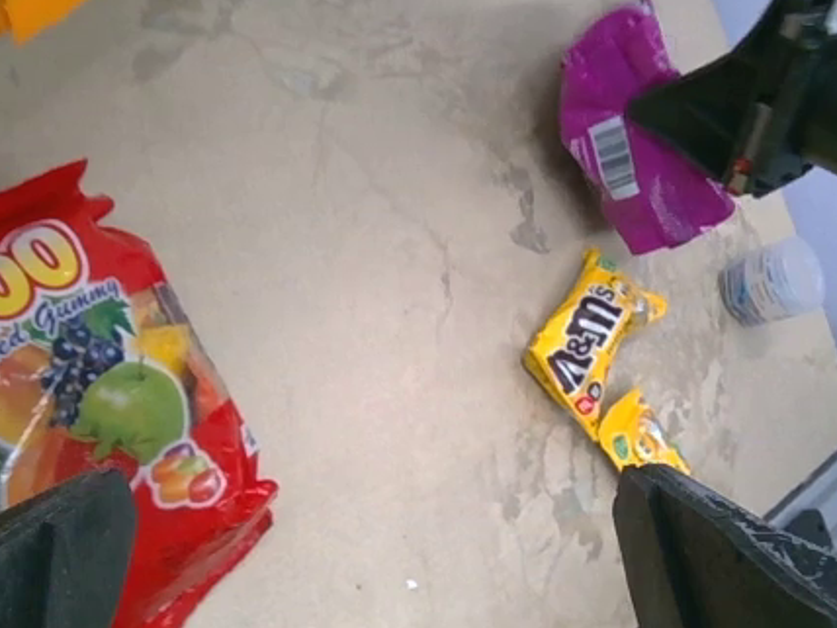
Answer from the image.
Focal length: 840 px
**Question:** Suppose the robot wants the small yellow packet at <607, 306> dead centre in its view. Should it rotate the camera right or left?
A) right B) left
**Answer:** A

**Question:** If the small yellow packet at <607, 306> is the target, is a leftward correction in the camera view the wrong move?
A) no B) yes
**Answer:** B

